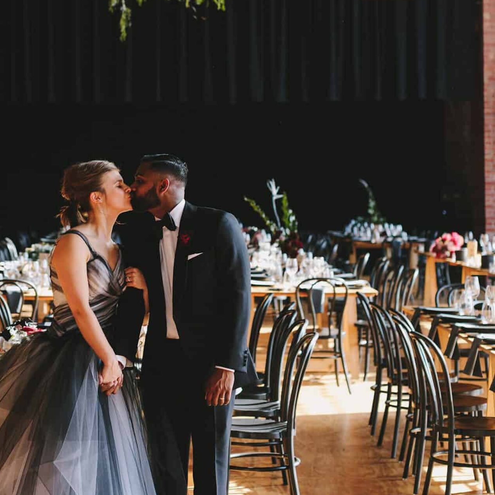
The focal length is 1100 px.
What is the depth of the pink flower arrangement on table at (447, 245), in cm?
1148.4
